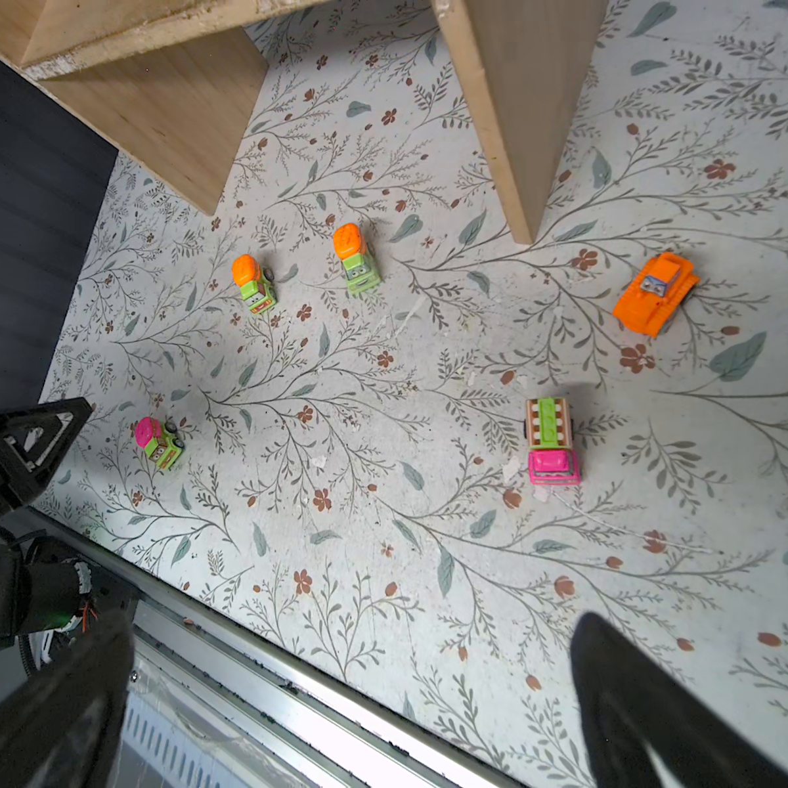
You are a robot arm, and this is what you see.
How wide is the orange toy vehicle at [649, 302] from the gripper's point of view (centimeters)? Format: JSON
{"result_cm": 2.9}
